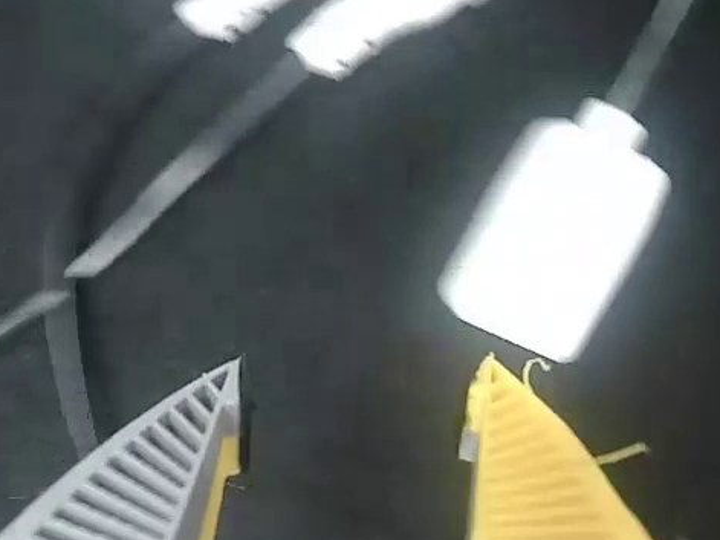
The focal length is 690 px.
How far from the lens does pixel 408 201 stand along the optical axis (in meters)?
0.163

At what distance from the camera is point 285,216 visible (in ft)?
0.532

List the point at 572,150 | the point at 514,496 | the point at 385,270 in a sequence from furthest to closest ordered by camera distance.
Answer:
the point at 385,270 > the point at 572,150 > the point at 514,496

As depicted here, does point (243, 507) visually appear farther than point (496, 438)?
Yes

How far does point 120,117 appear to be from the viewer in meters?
0.154

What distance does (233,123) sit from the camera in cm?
15.5

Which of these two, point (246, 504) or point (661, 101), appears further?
point (246, 504)

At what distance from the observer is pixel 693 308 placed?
0.174 meters

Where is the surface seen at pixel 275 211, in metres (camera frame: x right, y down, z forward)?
(-0.020, -0.014, 0.162)

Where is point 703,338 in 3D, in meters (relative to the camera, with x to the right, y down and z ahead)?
(0.084, 0.017, 0.177)

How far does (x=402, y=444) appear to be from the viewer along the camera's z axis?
7.13 inches

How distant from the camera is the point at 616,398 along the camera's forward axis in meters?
0.180

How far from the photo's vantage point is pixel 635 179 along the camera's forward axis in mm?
144

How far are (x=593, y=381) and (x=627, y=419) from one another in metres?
0.014

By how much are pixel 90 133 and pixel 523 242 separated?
0.098m

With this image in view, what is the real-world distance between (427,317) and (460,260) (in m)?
0.018

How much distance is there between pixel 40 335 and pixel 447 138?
0.109 m
